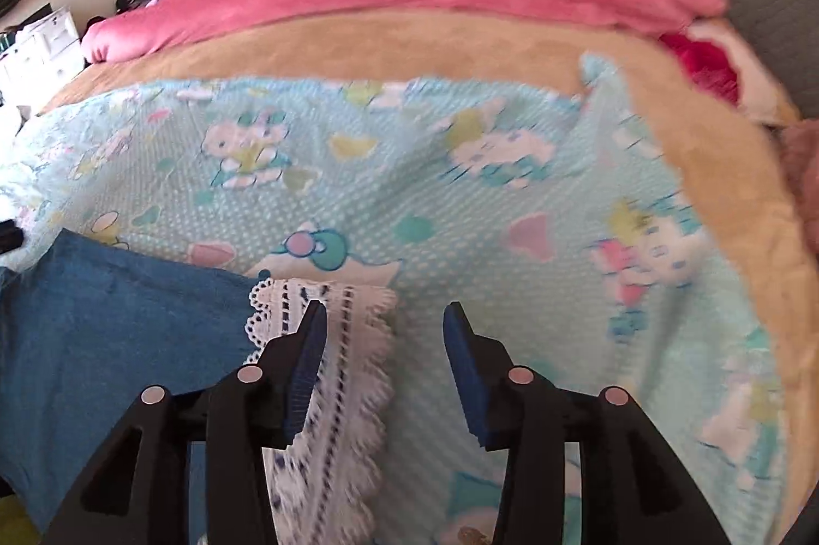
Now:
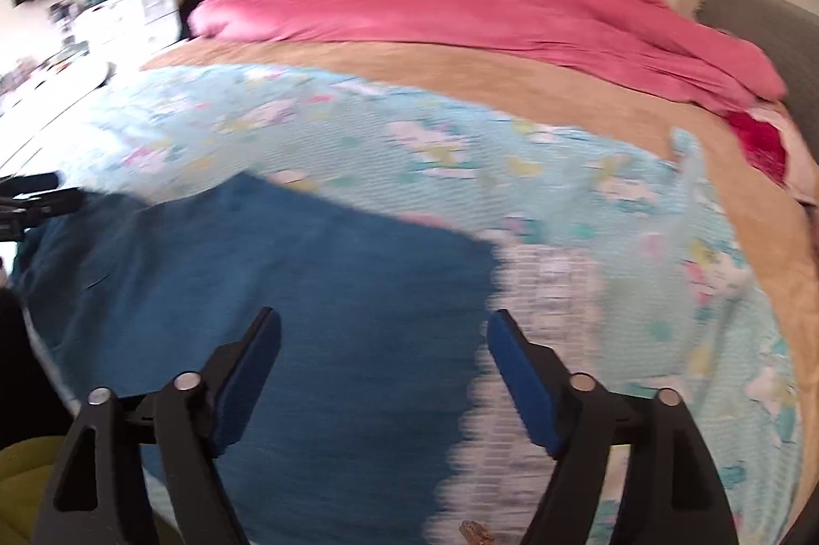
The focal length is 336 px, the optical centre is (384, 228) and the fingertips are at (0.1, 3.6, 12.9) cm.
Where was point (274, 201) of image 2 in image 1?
[82, 257]
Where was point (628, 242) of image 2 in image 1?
[493, 233]
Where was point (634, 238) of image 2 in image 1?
[503, 225]
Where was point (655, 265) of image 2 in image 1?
[538, 262]
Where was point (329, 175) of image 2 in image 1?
[136, 212]
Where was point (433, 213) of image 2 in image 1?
[219, 241]
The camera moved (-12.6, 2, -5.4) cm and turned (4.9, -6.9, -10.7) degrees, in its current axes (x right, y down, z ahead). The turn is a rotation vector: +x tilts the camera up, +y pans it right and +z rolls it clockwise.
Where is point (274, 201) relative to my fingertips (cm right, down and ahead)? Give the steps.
Match in image 1: (82, 257)
Lens distortion: too large to triangulate
Depth by eye ≈ 26.0 cm
Right of the camera ≈ -8.9 cm
Down from the camera ≈ -2.1 cm
From the fingertips = (right, down, depth) - fingertips = (-8.9, -2.1, 26.0) - (0.1, 3.6, 12.9) = (-9.0, -5.7, 13.1) cm
Would the fingertips close on that exact spot? no
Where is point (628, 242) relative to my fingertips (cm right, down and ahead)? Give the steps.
Match in image 1: (493, 233)
Lens distortion: too large to triangulate
Depth by eye ≈ 21.7 cm
Right of the camera ≈ 19.6 cm
Down from the camera ≈ 1.1 cm
From the fingertips = (right, down, depth) - fingertips = (19.6, 1.1, 21.7) - (0.1, 3.6, 12.9) = (19.5, -2.5, 8.8) cm
Would the fingertips close on that exact spot? no
